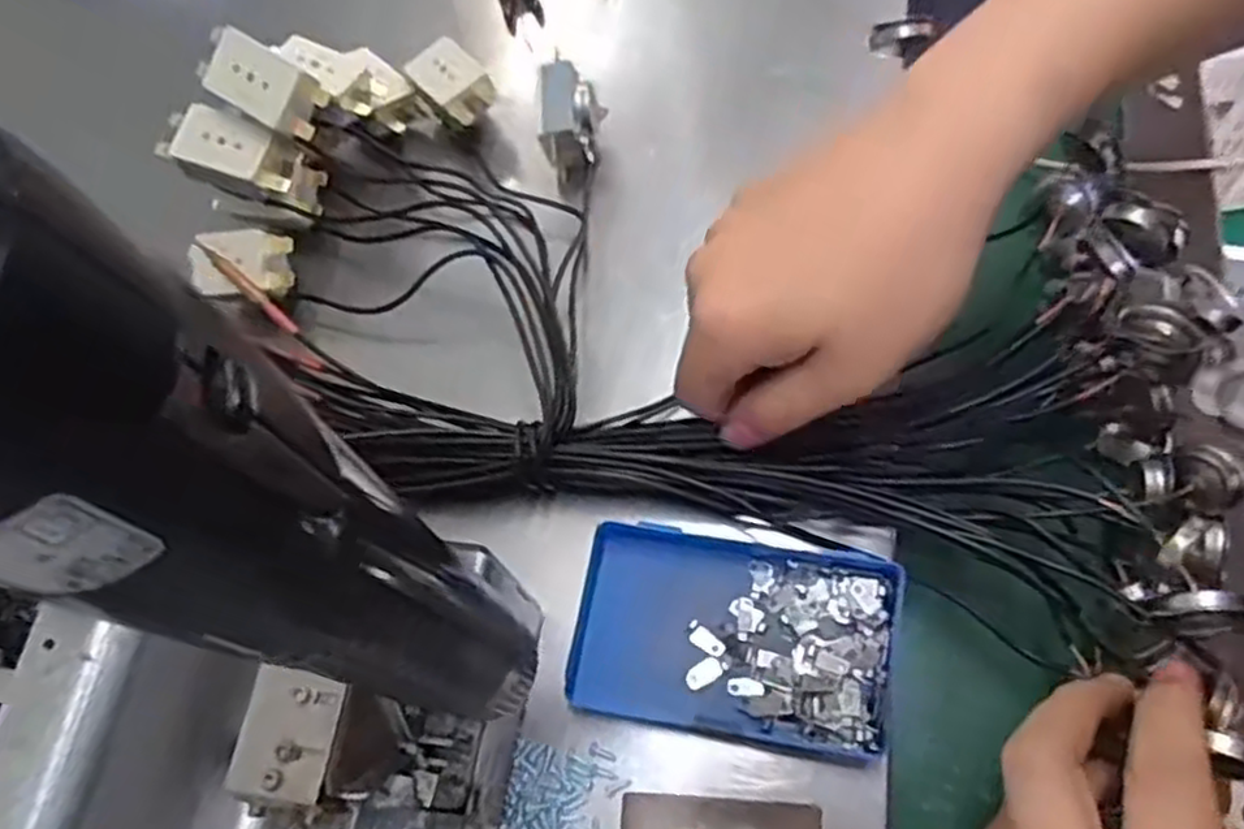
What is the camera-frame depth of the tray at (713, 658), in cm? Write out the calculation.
Edge pixels: (575, 623), (889, 669)
Real size parallel to the image plane ≈ 11.8 cm
Size in pixels = √((889 − 575)² + (669 − 623)²) = 317 px
Focal length ≈ 880 px
Distance from the camera = focal length × real size ÷ size in pixels = 880 × 11.8 ÷ 317 = 32.8 cm
